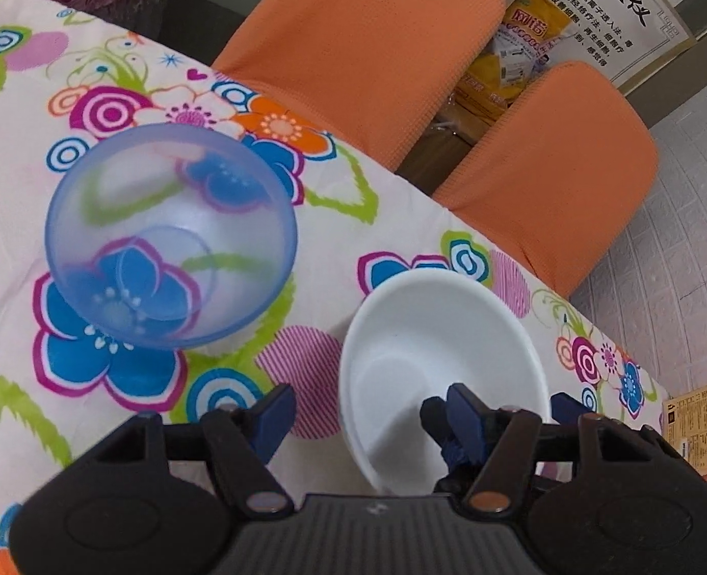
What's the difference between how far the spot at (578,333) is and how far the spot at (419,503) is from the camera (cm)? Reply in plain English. The gap is 25.3 centimeters.
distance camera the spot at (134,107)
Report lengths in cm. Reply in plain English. Maybe 19.1 centimeters.
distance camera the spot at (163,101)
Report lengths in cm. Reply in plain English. It's roughly 20.4 centimeters from the lens.
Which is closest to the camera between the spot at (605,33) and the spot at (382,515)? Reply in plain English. The closer one is the spot at (382,515).
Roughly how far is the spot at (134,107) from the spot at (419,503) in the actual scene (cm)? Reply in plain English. Just about 25.1 centimeters.
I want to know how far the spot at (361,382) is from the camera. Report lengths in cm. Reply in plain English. Looks like 18.0 centimeters.
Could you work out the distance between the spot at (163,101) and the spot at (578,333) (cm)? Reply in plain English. Approximately 38.9 centimeters.
